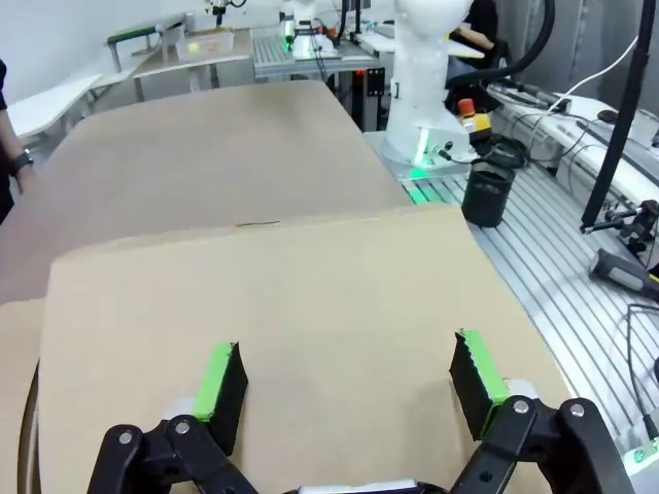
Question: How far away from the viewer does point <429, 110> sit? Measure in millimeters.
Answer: approx. 709 millimetres

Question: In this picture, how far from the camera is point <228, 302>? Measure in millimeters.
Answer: approx. 169 millimetres

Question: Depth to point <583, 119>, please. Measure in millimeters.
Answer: approx. 828 millimetres

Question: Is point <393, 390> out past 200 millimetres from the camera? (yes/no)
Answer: no

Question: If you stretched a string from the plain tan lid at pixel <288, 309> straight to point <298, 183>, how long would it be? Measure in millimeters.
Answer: approx. 313 millimetres

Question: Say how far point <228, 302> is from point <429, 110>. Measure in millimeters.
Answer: approx. 674 millimetres

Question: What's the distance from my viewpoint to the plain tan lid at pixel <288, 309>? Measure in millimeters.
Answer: approx. 168 millimetres

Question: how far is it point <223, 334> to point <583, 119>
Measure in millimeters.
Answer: approx. 1091 millimetres

